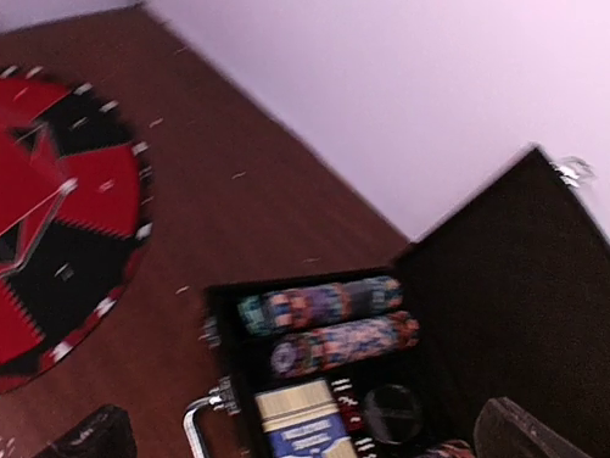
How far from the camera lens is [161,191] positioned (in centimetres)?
44.9

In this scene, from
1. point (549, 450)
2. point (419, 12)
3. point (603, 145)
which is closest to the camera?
point (549, 450)

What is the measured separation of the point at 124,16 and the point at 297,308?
26.09 inches

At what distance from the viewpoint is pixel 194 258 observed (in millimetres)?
412

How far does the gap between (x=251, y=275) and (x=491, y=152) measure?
30.1 centimetres

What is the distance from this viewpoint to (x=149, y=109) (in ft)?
1.734

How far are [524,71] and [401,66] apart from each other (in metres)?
0.152

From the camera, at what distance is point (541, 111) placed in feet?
1.243

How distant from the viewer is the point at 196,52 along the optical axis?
26.10 inches

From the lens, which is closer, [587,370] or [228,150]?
[587,370]

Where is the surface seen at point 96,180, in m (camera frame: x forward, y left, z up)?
(0.422, 0.233, 0.052)

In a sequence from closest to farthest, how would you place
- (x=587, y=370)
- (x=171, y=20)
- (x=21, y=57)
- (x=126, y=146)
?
(x=587, y=370) < (x=126, y=146) < (x=21, y=57) < (x=171, y=20)

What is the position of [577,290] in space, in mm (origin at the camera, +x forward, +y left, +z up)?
(306, -239, -56)

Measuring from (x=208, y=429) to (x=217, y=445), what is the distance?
0.015 meters

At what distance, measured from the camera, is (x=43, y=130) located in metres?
0.434

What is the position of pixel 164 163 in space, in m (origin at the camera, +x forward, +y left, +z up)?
(0.476, 0.169, 0.078)

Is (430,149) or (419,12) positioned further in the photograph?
(430,149)

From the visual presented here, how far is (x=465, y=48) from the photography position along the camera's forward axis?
40.5cm

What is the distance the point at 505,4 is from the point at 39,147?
55.1 centimetres

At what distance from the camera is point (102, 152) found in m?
0.448

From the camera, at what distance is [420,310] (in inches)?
16.37

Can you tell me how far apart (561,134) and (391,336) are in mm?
277
